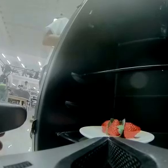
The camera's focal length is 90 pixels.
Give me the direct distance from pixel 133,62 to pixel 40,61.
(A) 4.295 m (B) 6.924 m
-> A
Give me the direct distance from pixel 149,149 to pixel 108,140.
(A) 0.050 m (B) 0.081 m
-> A
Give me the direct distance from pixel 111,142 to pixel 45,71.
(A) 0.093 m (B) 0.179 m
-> B
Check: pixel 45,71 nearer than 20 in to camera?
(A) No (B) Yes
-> B
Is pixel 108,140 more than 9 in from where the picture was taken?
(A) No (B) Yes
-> A
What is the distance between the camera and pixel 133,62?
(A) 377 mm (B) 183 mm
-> A
